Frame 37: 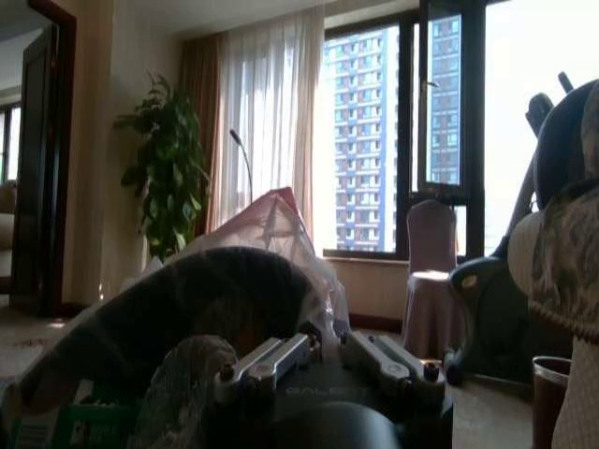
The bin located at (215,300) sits 0.24m from the camera.
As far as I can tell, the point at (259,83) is 3.30m from the camera.
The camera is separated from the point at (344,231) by 3.05m.
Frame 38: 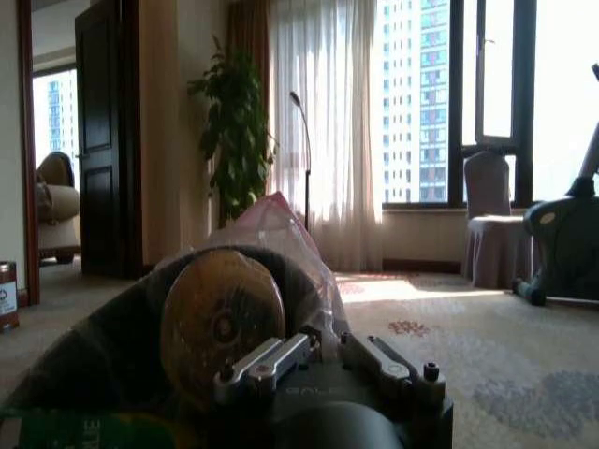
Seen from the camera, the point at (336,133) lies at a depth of 3.27m.
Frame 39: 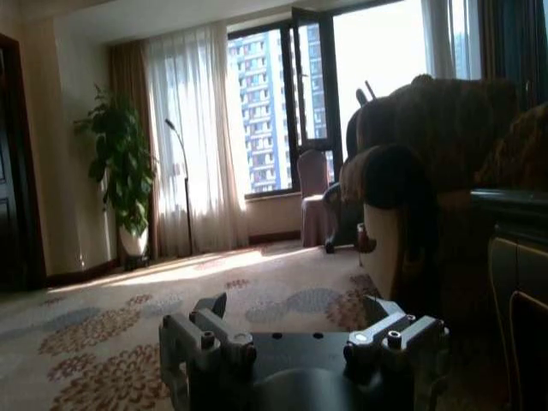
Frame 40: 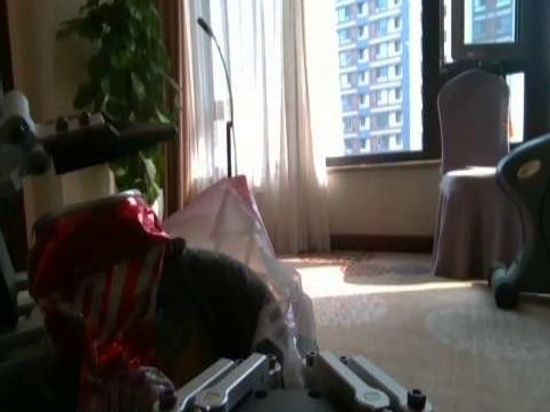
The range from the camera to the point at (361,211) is 2.76m.
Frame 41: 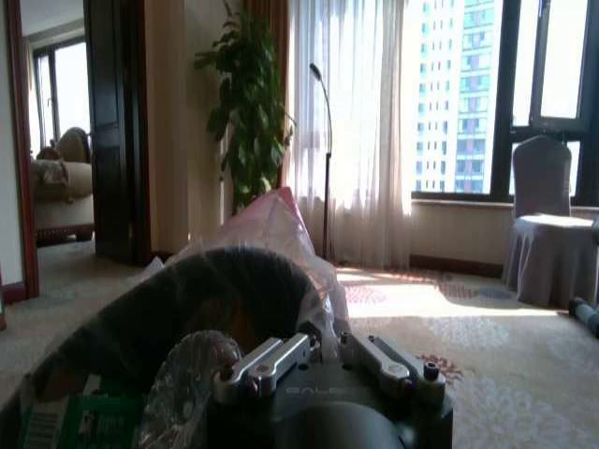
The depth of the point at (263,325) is 0.23m.
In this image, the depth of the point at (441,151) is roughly 2.80m.
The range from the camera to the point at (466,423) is 1.00m.
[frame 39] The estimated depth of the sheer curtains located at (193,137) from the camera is 3.92m.
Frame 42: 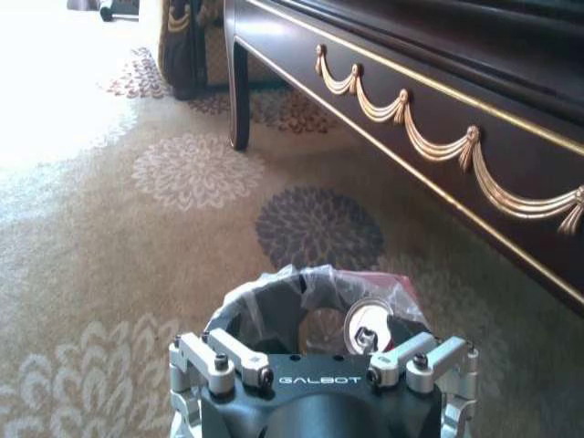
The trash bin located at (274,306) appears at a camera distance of 0.32m.
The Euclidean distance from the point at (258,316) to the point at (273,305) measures 0.02m.
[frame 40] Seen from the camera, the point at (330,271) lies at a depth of 2.26m.
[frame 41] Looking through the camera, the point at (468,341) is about 1.51m away.
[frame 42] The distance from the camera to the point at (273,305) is 0.32m.
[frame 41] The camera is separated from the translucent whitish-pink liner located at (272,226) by 0.26m.
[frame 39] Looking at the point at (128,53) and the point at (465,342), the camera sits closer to the point at (465,342).
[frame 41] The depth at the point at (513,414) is 1.05m.
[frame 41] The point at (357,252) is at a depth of 2.93m.
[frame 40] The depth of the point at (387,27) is 2.76m.
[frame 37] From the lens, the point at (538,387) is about 1.09m away.
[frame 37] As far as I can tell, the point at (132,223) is 2.96m from the camera.
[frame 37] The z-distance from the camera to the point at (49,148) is 2.72m.
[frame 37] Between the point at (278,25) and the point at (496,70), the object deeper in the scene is the point at (278,25).
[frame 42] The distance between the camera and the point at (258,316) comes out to 0.31m.
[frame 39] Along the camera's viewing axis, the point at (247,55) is 3.95m out.
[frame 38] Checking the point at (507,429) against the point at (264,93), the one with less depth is the point at (507,429).
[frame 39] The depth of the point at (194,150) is 3.92m.
